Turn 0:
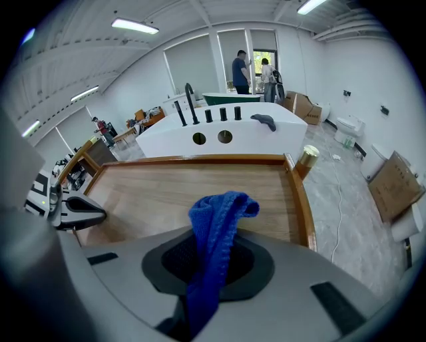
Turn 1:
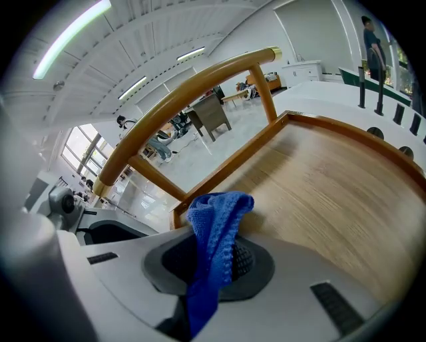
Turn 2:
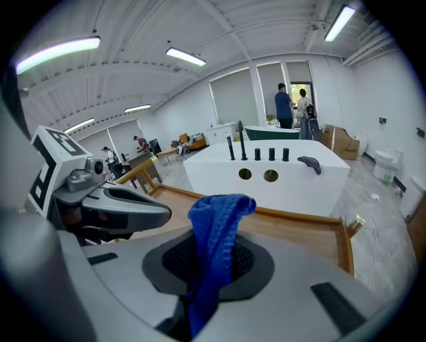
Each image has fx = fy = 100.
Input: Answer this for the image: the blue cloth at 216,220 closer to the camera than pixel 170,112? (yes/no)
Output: Yes.
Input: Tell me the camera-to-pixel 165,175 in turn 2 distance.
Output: Approx. 99.3 inches.
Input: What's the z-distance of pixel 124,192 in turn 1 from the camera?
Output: Approx. 88.9 inches.
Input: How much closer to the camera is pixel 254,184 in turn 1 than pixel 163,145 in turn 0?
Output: 29.1 inches.
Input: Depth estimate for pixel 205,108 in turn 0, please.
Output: Approx. 40.9 inches.
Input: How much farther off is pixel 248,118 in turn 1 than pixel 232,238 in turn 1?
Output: Approx. 71.1 inches.
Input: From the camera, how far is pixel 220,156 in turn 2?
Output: Approx. 38.7 inches.
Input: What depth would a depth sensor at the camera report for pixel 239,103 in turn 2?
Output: Approx. 117.0 inches.
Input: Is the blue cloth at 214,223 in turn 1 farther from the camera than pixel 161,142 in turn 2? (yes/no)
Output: No.
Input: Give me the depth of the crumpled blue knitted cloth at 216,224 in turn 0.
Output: Approx. 2.9 inches.
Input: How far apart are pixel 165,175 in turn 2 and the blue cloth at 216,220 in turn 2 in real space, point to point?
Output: Approx. 107.2 inches.
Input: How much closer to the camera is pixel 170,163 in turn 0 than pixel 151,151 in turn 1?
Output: 111.3 inches.
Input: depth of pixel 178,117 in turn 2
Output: Approx. 164.2 inches.
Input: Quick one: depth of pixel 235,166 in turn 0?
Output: Approx. 6.7 inches.
